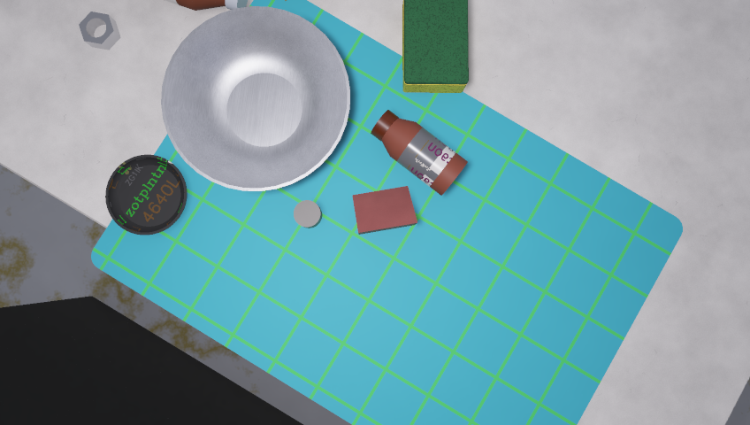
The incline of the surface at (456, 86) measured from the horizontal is 88°.
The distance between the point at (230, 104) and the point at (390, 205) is 19.8 centimeters.
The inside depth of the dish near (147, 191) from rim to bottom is 0.9 centimeters.
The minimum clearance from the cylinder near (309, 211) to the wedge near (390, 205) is 3.4 centimeters.
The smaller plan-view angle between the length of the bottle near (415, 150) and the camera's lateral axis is 38°.
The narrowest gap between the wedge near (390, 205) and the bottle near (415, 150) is 1.6 centimeters.
